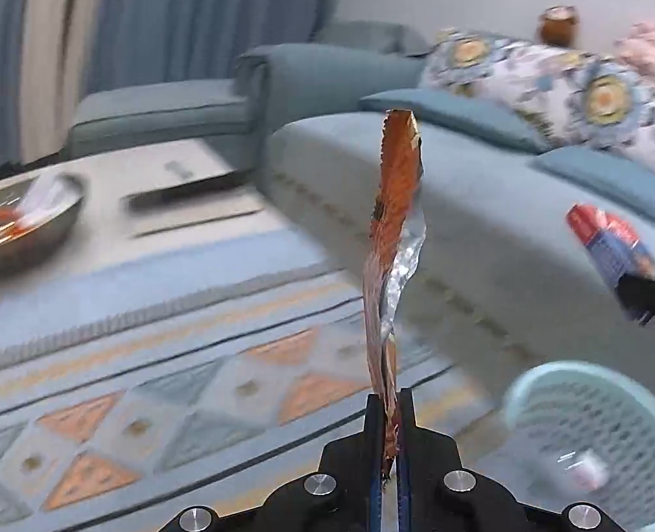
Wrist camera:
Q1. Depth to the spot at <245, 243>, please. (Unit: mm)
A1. I'd say 521mm.

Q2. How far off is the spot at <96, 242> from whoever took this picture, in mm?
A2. Roughly 509mm from the viewpoint.

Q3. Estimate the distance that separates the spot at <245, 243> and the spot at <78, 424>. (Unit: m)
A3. ~0.318m

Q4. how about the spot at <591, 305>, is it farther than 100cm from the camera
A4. no

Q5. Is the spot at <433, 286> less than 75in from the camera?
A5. yes

